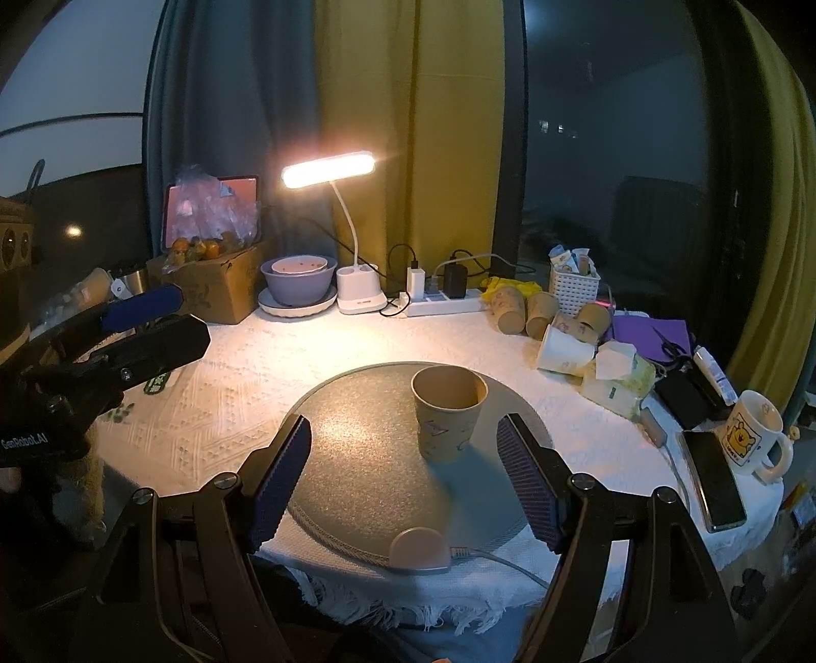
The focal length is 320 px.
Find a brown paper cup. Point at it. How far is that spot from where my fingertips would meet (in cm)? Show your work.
Where the fingertips would meet: pixel (406, 423), depth ≈ 12.9 cm
Brown paper cup: pixel (449, 394), depth ≈ 32.3 cm
Ahead = object depth − fingertip depth = 32.3 − 12.9 = 19.4 cm
Right of the fingertips ≈ 4.6 cm
Down from the fingertips ≈ 2.5 cm
Straight-line distance = √(ahead² + right² + down²) = √(19.4² + 4.6² + 2.5²) = 20.1 cm
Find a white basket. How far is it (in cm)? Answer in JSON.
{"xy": [570, 288], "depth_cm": 55.4}
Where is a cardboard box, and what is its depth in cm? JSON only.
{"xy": [219, 288], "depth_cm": 52.4}
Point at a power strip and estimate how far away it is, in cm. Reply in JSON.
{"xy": [434, 302], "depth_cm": 63.1}
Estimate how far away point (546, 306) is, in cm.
54.0
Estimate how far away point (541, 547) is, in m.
0.21
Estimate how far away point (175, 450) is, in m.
0.29
